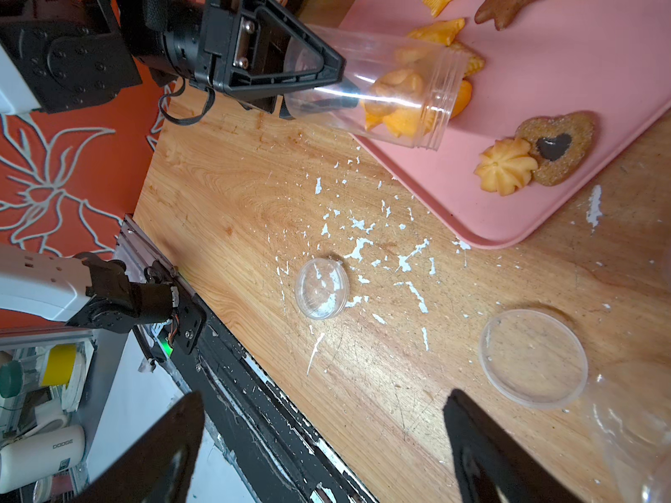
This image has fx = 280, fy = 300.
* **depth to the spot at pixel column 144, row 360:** 20 inches.
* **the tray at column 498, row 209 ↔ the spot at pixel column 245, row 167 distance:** 14 inches.
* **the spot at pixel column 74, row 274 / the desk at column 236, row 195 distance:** 9 inches.
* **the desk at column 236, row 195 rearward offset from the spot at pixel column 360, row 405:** 6 inches.
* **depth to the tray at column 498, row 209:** 10 inches.
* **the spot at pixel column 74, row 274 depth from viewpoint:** 14 inches.
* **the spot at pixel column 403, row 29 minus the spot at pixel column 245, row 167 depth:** -5 inches.
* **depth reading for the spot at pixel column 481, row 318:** 10 inches.
